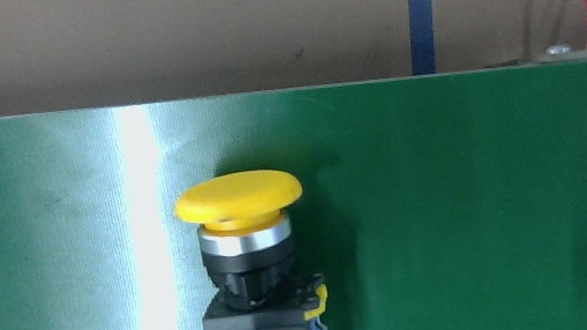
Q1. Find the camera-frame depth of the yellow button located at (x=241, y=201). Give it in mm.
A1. About 158 mm

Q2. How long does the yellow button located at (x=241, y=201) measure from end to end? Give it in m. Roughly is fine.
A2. About 0.04 m

